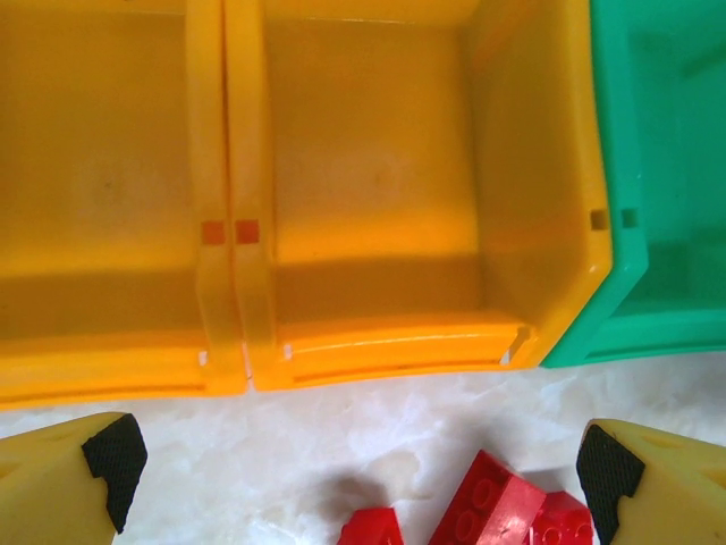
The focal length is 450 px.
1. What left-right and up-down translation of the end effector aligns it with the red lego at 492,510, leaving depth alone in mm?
57 mm to the right and 99 mm down in the end effector's frame.
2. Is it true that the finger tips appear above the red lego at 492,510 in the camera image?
Yes.
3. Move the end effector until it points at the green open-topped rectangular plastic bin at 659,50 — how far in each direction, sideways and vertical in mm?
About 163 mm to the right and 77 mm up.
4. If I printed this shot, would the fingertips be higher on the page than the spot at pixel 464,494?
Yes.
